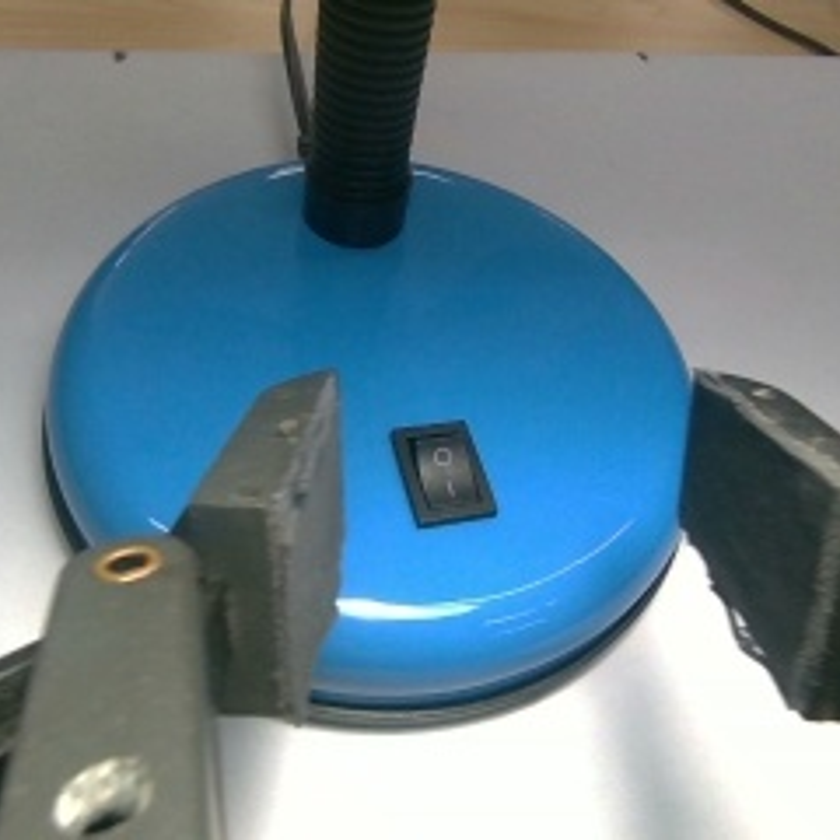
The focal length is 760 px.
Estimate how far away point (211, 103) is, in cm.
24.4
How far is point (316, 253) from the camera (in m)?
0.171
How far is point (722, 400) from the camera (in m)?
0.093
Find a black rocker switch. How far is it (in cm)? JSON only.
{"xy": [442, 474], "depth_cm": 13.9}
